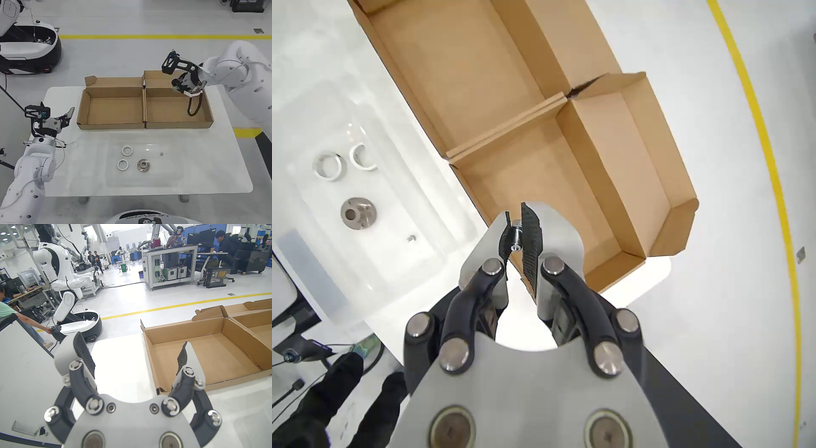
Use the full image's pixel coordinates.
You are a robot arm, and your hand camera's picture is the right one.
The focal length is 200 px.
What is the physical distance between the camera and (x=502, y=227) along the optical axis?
0.370 ft

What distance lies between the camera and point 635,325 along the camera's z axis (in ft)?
0.224

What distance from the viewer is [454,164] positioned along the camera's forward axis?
0.998 ft

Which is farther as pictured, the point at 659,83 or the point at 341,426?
the point at 341,426

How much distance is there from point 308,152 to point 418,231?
225 mm

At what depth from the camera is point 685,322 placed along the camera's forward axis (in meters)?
0.584

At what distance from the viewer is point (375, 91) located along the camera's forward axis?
33.2 centimetres

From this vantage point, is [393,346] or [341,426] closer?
[393,346]

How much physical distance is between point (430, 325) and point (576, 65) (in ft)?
1.329

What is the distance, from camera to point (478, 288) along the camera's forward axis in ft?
0.256

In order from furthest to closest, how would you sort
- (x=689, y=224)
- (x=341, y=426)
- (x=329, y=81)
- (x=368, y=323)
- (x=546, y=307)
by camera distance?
(x=341, y=426) → (x=689, y=224) → (x=368, y=323) → (x=329, y=81) → (x=546, y=307)

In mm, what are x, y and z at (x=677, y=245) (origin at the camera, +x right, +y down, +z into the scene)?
(269, 54, 366)

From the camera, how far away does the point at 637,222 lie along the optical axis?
1.207ft

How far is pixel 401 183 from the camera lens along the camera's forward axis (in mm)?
355

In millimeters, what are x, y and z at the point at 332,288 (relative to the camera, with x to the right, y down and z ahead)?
(-360, 129, 354)

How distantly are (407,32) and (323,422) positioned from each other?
4.193 feet

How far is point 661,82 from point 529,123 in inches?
17.13
